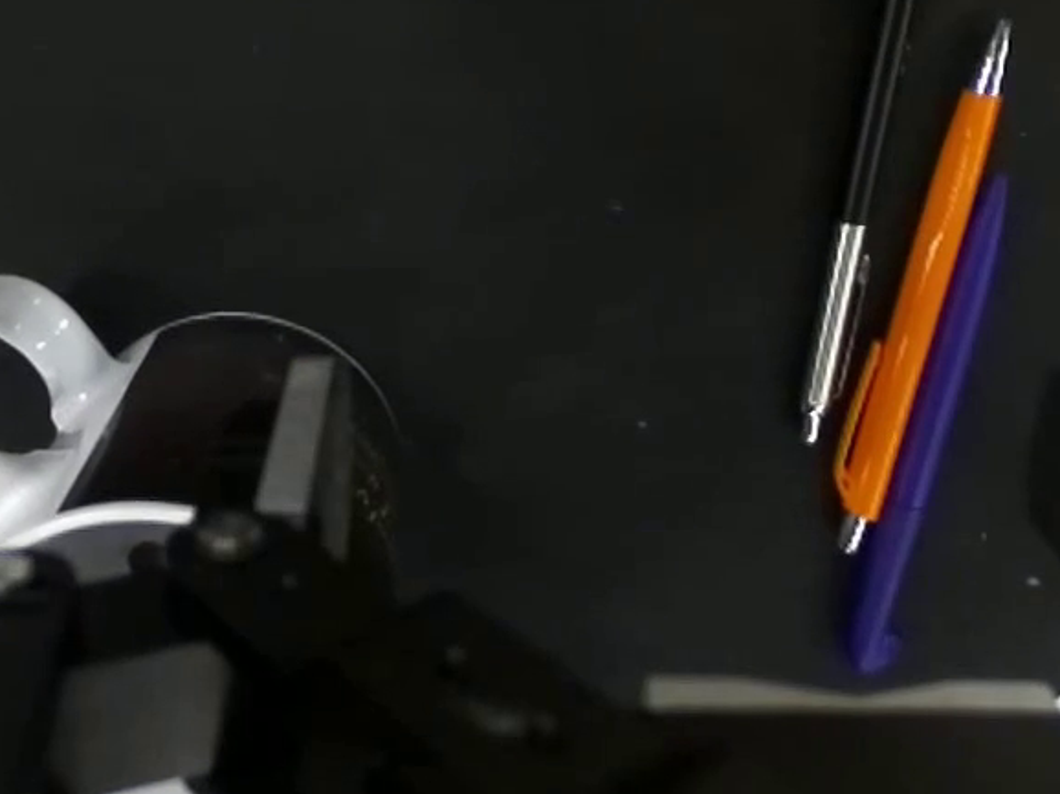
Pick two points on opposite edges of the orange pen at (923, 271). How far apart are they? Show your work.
True span ≈ 14.0 cm
Opposite edges: (840, 546), (999, 21)
Span in the image = √((999 − 840)² + (546 − 21)²) = 549 px
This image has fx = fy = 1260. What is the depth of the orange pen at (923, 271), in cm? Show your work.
Depth = focal length × true span ÷ span in the image = 1260 × 14.0 ÷ 549 = 32.1 cm
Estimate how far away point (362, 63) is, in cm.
29.8
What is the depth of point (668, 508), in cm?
33.4
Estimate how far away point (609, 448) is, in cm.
32.9
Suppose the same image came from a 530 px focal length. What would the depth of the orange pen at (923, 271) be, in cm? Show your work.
Depth = focal length × true span ÷ span in the image = 530 × 14.0 ÷ 549 = 13.5 cm
